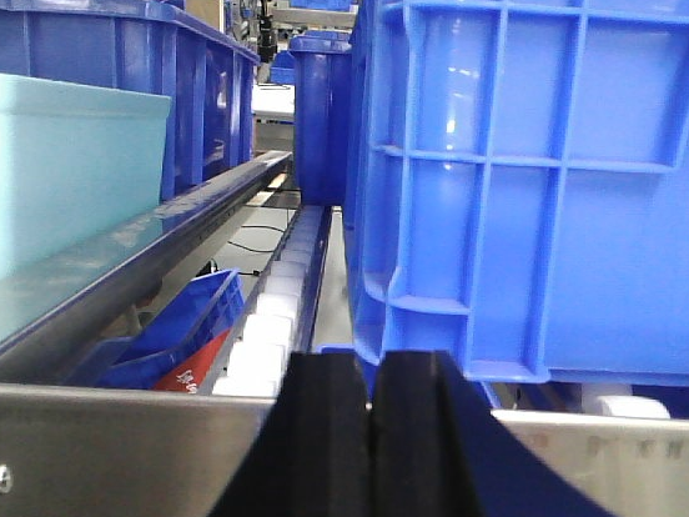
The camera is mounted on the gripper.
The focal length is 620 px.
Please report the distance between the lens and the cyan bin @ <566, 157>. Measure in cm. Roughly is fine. Measured from the camera, the cyan bin @ <566, 157> is 22 centimetres away.
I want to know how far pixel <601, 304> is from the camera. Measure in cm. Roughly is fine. Measured from the camera, pixel <601, 304> is 25 centimetres away.
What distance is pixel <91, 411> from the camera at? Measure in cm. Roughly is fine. The z-distance from the camera to pixel <91, 411> is 19 centimetres.
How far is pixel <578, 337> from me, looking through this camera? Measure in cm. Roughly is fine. The camera is separated from pixel <578, 337> by 25 centimetres.
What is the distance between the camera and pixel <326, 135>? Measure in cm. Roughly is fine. The estimated depth of pixel <326, 135> from the camera is 63 centimetres.
